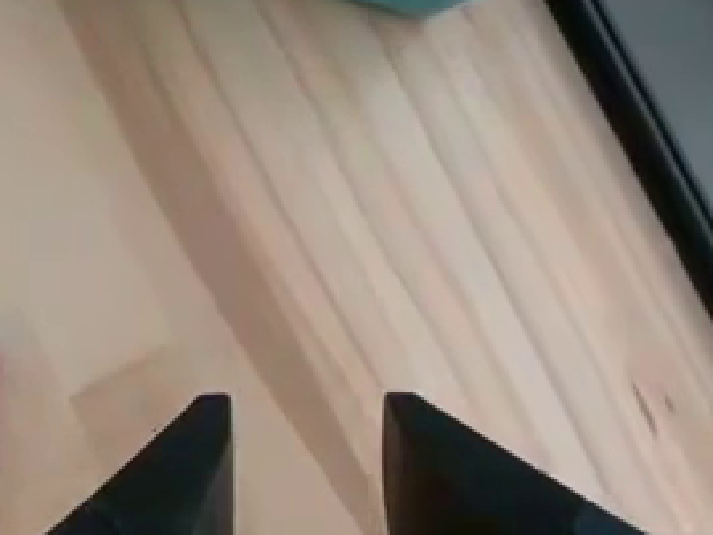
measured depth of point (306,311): 13.8 in.
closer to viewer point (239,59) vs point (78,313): Point (78,313).
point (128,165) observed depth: 12.7 in.
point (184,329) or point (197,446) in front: Point (197,446).
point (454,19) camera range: 18.0 in.
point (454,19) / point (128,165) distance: 8.4 in.
